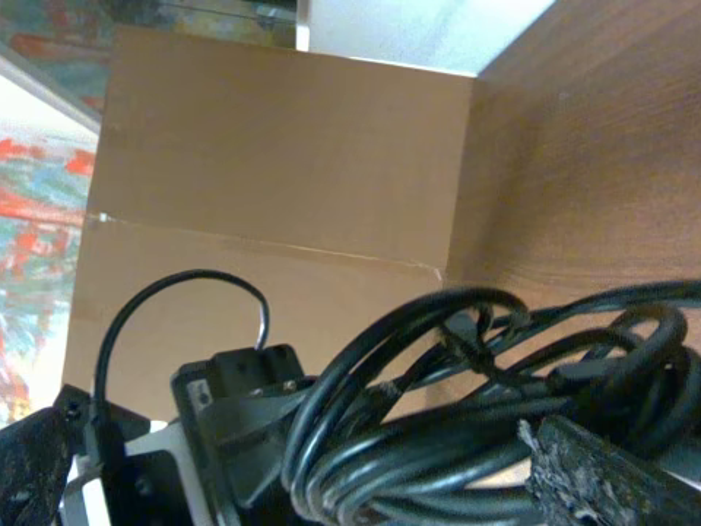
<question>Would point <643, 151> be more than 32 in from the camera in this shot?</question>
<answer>no</answer>
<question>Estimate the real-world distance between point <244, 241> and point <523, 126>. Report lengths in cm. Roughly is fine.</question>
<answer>54</answer>
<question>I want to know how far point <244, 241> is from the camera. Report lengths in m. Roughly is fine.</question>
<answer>0.95</answer>
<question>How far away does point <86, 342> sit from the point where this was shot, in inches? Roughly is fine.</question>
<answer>36</answer>
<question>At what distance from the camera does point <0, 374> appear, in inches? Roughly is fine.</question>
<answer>89</answer>
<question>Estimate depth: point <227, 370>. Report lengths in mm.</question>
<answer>252</answer>
